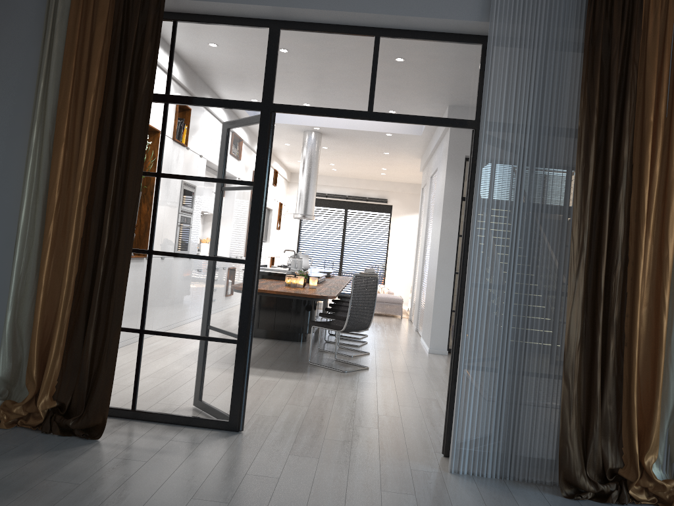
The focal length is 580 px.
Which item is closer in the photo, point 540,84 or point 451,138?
point 540,84

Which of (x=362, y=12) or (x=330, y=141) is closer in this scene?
(x=362, y=12)

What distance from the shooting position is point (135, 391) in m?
3.82

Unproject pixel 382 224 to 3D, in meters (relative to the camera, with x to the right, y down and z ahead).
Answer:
(1.31, -0.36, 16.68)

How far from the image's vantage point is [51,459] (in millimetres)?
3037

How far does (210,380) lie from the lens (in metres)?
3.80

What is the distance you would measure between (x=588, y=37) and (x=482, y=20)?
623 mm

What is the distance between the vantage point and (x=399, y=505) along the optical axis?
9.50 ft

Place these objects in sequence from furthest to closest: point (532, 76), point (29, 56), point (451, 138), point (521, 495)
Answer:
point (451, 138) → point (29, 56) → point (532, 76) → point (521, 495)

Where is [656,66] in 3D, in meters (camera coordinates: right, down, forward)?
(1.85, -0.99, 3.38)

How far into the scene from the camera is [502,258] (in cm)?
346

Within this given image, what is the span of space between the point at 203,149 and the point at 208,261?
29.3 inches

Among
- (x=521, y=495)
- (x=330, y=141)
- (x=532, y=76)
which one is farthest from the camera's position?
(x=330, y=141)

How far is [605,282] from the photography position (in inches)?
132

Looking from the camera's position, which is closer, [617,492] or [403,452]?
[617,492]

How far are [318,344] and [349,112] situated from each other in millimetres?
4023

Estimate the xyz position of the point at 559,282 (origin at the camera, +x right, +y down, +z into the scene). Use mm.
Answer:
(1311, 263, 3443)

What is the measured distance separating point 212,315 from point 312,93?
159 centimetres

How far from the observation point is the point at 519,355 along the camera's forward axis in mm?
3449

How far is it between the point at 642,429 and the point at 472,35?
2.58 meters

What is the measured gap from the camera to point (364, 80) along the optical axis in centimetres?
381

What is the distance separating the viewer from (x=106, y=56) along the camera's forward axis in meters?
3.64

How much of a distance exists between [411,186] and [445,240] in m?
8.50
